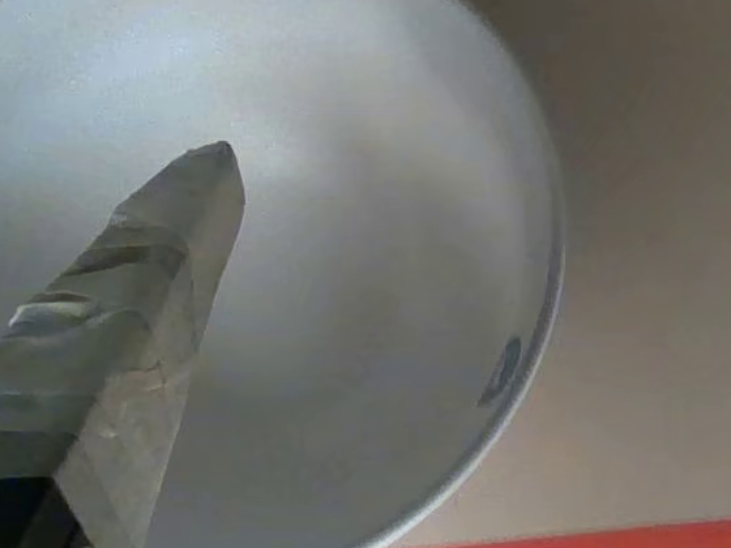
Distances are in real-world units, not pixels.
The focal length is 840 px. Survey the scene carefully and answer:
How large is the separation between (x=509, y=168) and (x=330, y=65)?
2.01 inches

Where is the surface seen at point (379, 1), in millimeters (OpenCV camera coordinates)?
(3, -55, 169)

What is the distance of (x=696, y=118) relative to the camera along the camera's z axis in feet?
0.68

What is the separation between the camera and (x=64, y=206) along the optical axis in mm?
179

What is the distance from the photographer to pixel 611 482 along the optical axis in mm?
182

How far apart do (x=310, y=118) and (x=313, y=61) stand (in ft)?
0.04

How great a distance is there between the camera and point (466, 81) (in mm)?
162

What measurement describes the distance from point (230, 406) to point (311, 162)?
5.7 centimetres

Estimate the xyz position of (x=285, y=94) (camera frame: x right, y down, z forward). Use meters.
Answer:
(-0.018, -0.041, 0.194)

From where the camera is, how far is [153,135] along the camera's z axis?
19.2cm

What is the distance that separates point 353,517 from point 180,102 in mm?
103

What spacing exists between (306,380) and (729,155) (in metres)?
0.12

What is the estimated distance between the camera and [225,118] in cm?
19.7

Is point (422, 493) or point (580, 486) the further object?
point (580, 486)

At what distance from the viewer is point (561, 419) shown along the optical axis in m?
0.19

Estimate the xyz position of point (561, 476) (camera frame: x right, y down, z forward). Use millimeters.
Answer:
(43, 44, 184)

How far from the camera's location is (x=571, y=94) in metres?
0.21

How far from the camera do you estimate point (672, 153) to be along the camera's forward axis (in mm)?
204

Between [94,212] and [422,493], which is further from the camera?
[94,212]
